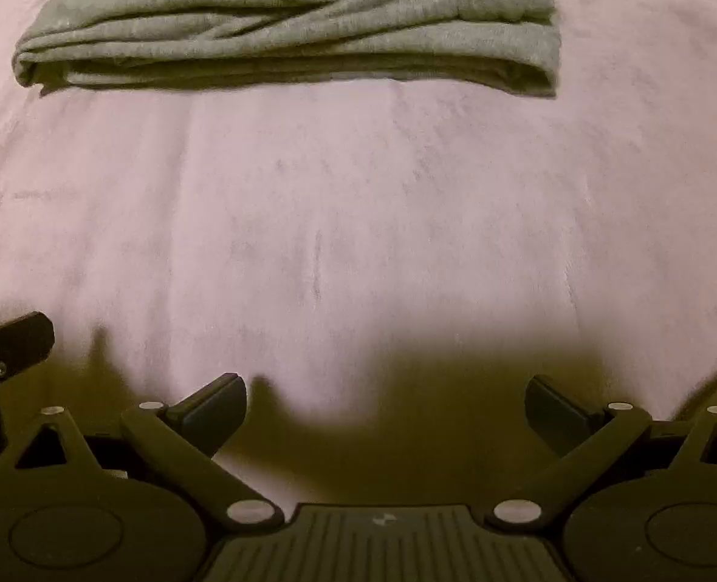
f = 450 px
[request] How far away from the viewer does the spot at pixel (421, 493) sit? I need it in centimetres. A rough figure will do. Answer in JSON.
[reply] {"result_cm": 16}
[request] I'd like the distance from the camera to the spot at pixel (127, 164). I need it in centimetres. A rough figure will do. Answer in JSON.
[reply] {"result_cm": 23}
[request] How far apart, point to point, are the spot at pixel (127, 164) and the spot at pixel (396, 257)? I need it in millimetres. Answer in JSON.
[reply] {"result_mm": 162}
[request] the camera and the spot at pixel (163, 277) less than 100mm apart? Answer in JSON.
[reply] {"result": false}
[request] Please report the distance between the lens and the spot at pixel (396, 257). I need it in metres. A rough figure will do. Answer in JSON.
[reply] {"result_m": 0.20}
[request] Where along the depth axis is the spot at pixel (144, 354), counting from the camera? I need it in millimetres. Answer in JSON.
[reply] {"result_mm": 187}
